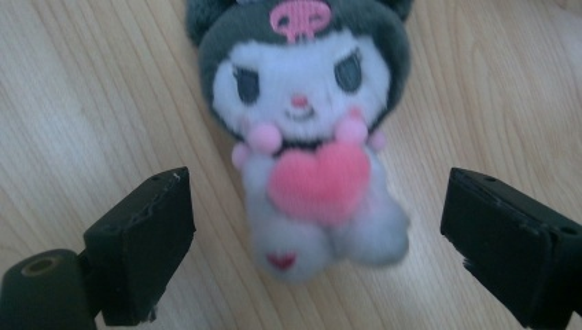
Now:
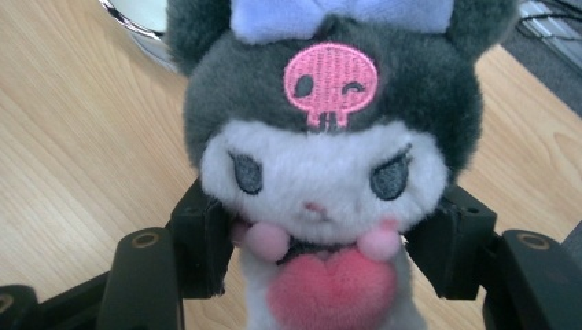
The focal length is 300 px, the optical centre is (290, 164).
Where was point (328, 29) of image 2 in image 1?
moved
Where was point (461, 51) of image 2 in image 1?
moved
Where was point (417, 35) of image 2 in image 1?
moved
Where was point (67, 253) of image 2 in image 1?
hidden
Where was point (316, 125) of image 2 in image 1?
moved
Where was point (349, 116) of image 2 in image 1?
moved
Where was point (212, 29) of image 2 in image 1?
moved
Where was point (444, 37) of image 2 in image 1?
moved
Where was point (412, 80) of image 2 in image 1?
moved
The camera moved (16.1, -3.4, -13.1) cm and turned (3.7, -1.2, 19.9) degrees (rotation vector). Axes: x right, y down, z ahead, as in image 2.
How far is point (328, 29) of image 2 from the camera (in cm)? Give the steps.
Match in image 1: it moved, so can't triangulate
Depth: about 6.0 cm
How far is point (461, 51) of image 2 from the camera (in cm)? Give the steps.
Match in image 1: it moved, so can't triangulate
Depth: about 6.3 cm
